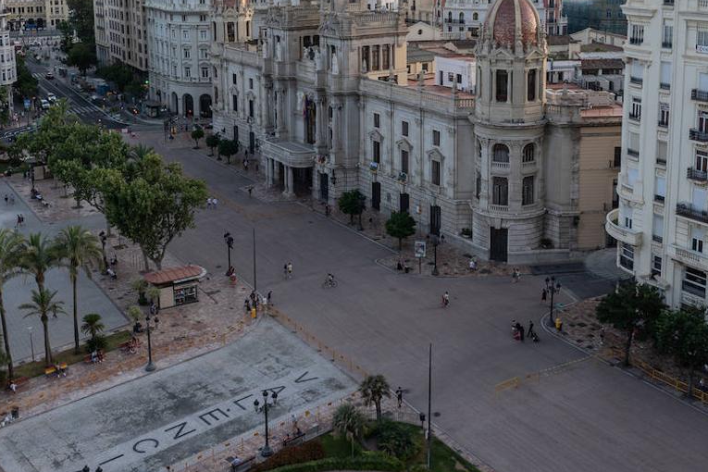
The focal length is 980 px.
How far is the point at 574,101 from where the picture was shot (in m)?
78.0

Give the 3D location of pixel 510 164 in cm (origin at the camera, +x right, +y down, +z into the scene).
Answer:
(1261, -581, 7888)

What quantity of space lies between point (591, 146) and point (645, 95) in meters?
15.7

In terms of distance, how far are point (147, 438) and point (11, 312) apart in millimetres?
23015

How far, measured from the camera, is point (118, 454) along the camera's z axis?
5215cm

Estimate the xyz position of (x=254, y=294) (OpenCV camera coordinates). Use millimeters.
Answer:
(-7383, 4356, 72877)

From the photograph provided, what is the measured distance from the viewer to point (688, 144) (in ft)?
196

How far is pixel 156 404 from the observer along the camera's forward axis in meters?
57.6

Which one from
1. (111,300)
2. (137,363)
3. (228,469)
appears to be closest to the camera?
(228,469)

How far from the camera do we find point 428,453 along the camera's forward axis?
2013 inches

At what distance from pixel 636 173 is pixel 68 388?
38.6 m

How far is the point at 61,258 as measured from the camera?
6349cm

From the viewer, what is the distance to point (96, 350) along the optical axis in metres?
63.8

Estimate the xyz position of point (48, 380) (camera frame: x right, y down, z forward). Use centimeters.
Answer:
(-1900, 899, 6090)

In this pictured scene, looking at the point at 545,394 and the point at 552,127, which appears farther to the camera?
the point at 552,127

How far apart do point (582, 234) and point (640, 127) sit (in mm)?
18494

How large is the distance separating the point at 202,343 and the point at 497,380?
788 inches

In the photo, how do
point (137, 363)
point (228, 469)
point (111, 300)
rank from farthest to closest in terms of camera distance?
point (111, 300) → point (137, 363) → point (228, 469)

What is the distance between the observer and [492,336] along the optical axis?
6657cm

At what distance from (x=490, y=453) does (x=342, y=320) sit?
2034 cm

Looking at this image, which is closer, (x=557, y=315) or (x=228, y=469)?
(x=228, y=469)

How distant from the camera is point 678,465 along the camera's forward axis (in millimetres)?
50492

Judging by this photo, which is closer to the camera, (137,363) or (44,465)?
(44,465)
